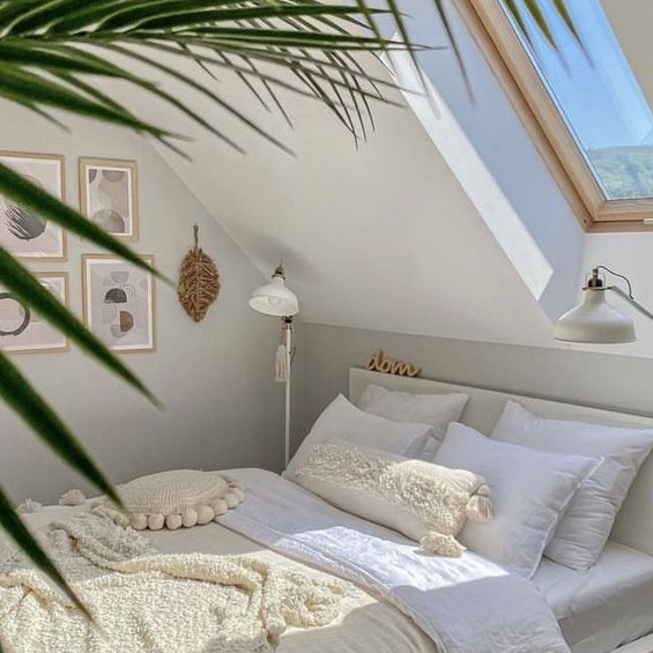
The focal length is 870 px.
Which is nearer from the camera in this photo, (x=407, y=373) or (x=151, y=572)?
(x=151, y=572)

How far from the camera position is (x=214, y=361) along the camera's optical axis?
4590mm

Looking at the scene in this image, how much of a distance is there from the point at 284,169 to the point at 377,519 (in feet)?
4.95

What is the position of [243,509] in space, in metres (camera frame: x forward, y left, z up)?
(3.38, 0.32, -0.71)

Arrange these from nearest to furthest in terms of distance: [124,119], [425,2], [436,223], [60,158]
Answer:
[124,119], [425,2], [436,223], [60,158]

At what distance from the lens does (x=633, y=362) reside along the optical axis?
313 centimetres

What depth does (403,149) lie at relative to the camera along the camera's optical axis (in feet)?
9.90

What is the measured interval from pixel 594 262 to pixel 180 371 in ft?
7.33

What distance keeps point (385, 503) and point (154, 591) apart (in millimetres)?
912

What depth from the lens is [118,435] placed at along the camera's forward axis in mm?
4334

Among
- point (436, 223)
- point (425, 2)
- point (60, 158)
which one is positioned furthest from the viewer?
point (60, 158)

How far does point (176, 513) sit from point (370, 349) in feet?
4.93

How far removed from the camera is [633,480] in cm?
301

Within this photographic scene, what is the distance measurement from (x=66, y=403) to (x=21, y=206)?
160 inches

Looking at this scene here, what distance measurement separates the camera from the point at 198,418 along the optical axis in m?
4.57

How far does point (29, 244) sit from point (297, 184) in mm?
1324

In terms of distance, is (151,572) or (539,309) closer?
(151,572)

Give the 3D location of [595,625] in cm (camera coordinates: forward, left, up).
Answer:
(270, -84, -93)

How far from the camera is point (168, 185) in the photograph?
4381 mm

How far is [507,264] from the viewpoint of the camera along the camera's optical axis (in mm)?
3142

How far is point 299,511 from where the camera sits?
10.8ft

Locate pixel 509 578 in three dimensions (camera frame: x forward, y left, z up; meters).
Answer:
(2.63, -0.55, -0.76)

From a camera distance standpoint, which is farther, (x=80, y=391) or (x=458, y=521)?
(x=80, y=391)
